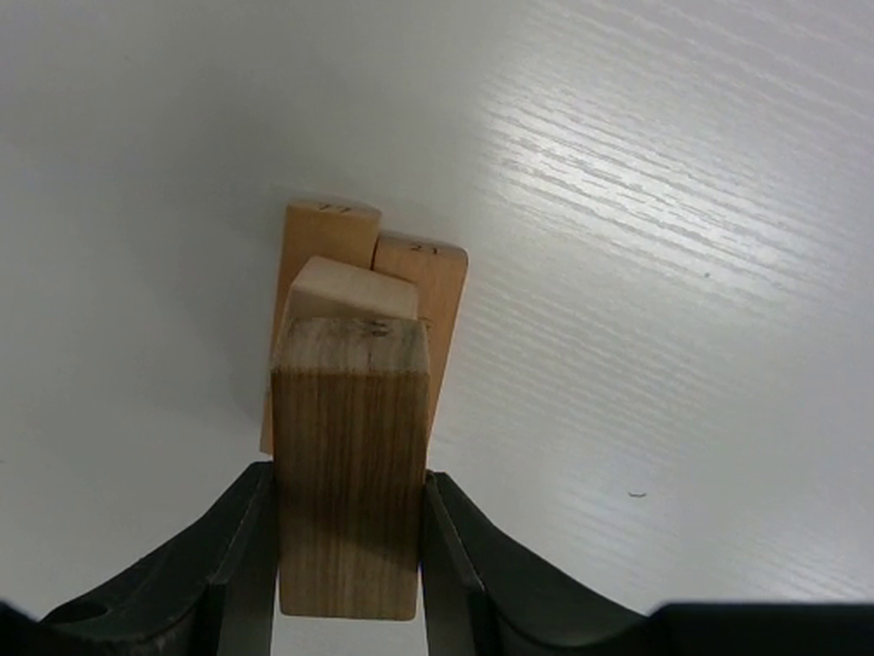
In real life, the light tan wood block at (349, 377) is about 6.2cm long.
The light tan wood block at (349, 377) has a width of 2.8cm.
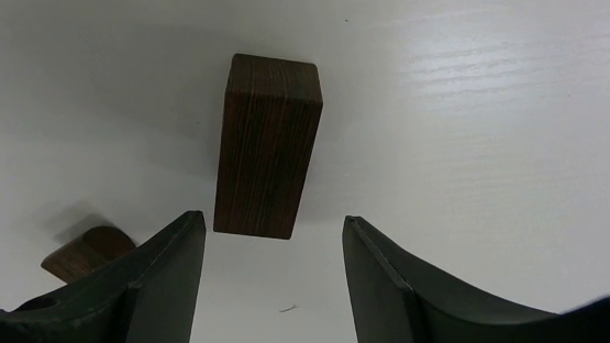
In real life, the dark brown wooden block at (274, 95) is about 6.4cm long.
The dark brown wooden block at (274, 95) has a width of 2.8cm.
